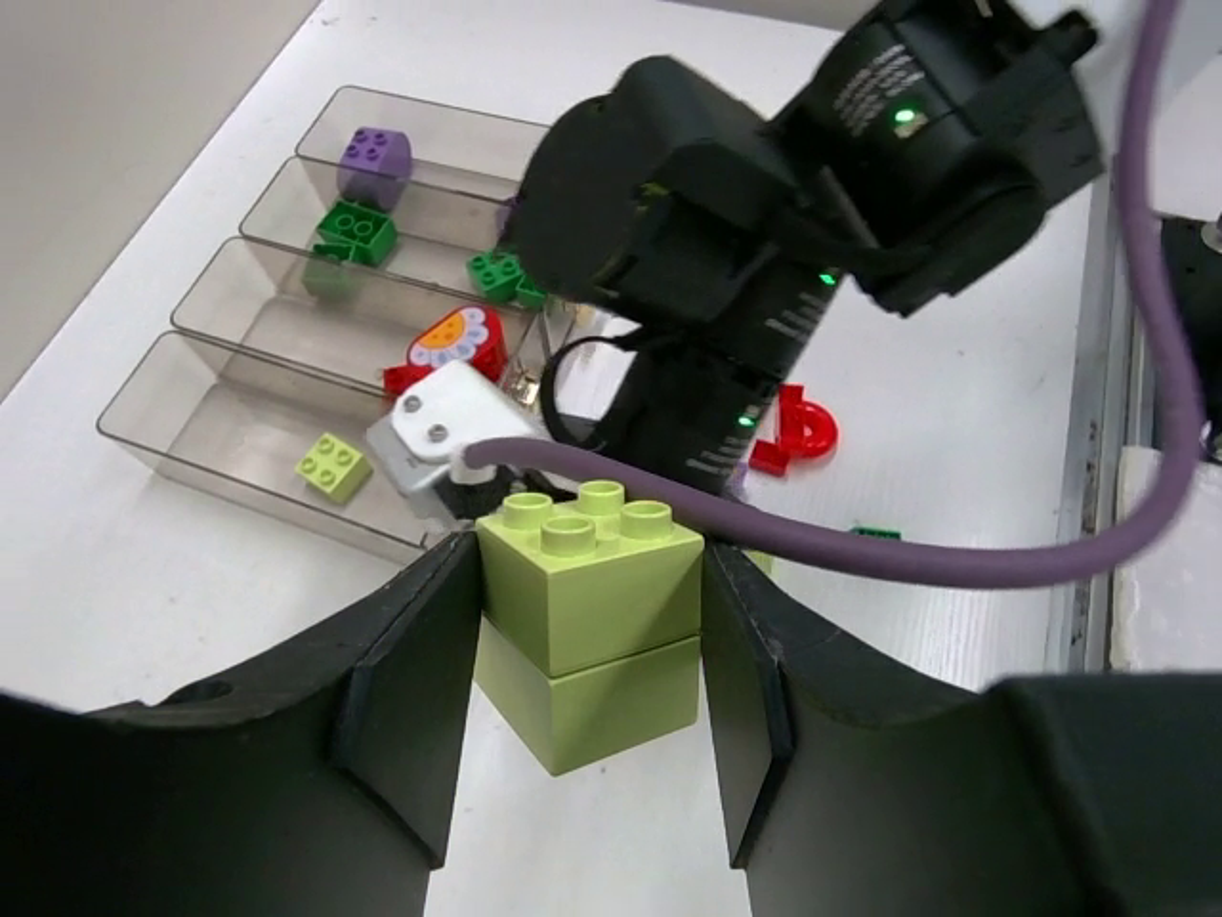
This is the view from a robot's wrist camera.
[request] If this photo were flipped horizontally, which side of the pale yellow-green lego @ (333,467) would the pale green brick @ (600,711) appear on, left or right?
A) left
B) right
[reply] A
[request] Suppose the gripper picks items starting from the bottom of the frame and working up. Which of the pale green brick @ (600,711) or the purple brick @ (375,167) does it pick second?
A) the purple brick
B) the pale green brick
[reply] A
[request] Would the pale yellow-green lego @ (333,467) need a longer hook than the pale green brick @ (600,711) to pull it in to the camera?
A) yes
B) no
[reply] A
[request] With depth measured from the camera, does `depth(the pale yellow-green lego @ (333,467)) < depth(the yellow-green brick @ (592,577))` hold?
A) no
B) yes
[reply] A
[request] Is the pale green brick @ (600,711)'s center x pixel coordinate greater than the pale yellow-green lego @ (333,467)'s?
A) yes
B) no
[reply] A
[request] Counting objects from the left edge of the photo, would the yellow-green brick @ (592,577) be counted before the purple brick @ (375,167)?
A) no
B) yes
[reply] A
